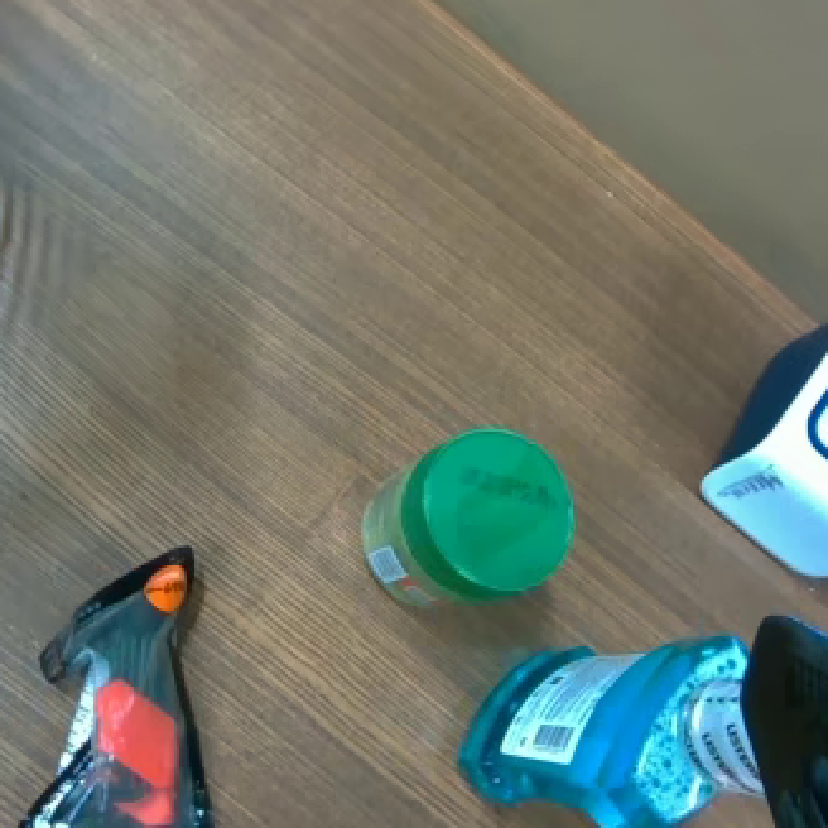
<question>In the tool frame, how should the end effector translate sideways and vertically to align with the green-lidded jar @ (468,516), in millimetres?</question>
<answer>right: 51 millimetres / down: 117 millimetres</answer>
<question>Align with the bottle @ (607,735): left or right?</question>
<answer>right</answer>
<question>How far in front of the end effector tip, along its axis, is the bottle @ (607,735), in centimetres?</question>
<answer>12.4 centimetres</answer>
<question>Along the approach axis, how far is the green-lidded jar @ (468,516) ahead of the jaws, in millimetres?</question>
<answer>192 millimetres</answer>
